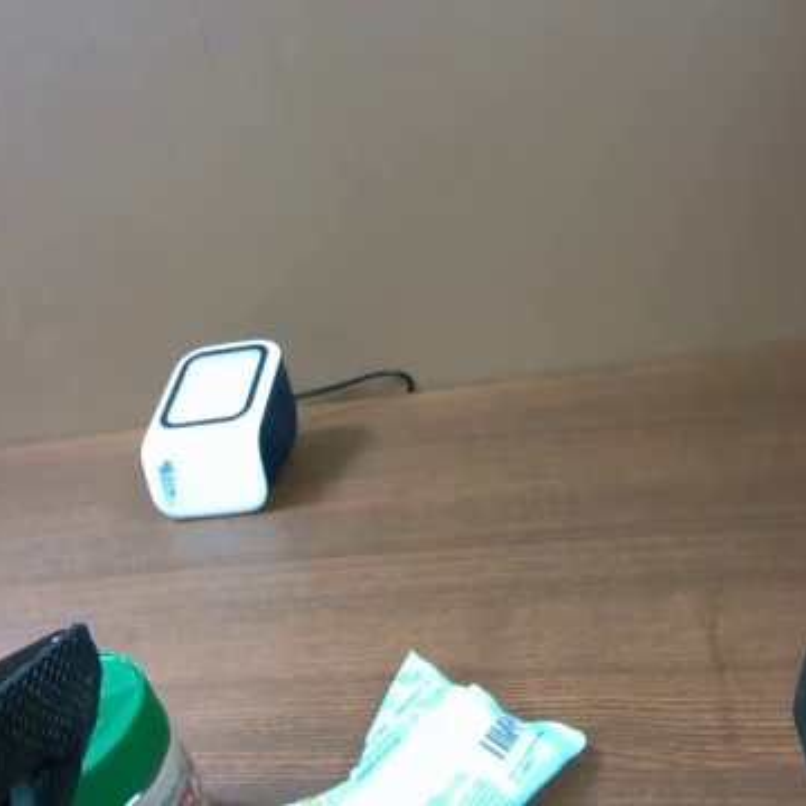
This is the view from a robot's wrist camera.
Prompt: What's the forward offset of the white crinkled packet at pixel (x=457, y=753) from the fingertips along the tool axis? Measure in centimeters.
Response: 11.7

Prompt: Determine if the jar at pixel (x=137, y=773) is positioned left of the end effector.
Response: yes

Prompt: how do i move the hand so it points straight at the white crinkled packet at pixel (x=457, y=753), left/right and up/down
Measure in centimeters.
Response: right by 0.3 / down by 15.8

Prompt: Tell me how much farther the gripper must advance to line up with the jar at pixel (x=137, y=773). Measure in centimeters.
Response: 8.8

